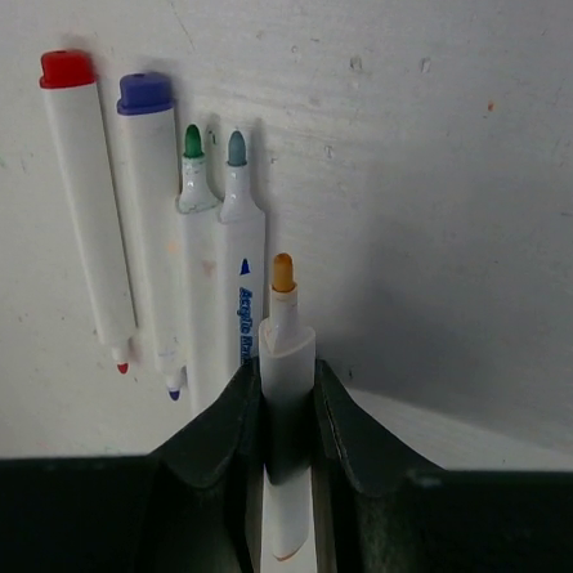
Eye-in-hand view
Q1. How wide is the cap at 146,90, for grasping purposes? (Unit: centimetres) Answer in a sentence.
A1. The cap at 146,90 measures 1.1 cm across.

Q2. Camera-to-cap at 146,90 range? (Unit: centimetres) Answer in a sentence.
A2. The camera is separated from the cap at 146,90 by 11.4 cm.

